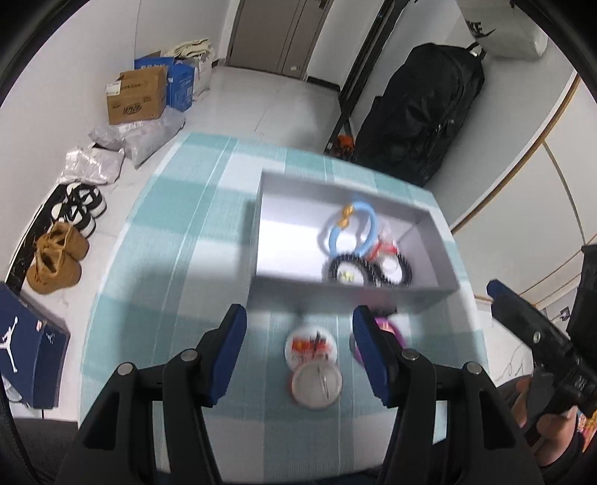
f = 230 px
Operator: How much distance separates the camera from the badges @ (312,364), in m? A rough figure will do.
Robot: 0.16m.
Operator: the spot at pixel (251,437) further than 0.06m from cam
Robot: Yes.
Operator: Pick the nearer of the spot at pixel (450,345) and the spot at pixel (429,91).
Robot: The spot at pixel (450,345).
